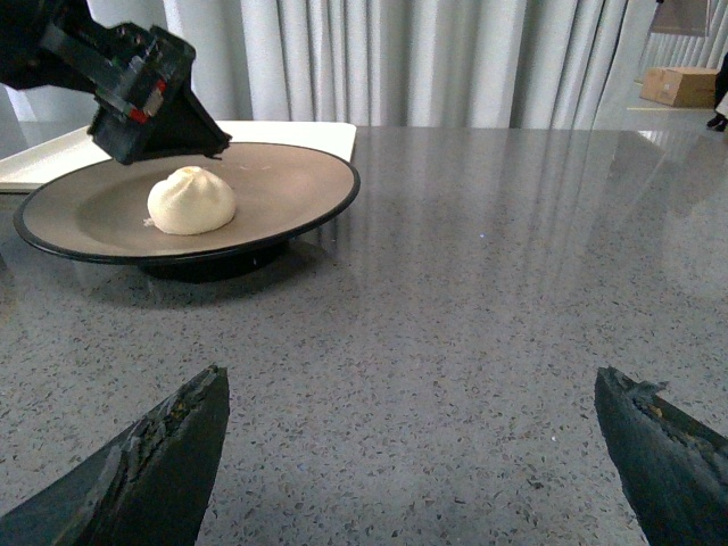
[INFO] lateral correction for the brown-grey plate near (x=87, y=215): left
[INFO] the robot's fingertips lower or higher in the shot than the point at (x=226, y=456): higher
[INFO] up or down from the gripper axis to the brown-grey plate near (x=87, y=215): down
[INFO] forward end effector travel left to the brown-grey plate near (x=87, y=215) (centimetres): 22.5
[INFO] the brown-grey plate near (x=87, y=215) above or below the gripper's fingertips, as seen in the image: above
